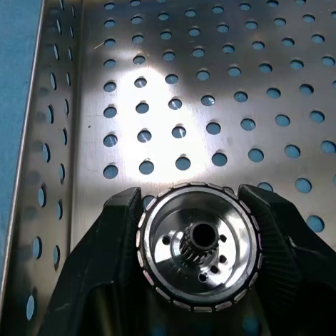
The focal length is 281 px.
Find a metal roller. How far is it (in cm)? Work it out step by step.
Location: (200, 244)
Opposite edges: (199, 183), (199, 310)
Size in pixels = 310 − 183 = 127 px
Actual size ≈ 3.5 cm
Depth = focal length × actual size ÷ size in pixels = 281 × 3.5 ÷ 127 = 7.7 cm
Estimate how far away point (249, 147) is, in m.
0.12
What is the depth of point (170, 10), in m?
0.16
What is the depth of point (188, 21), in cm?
15.8
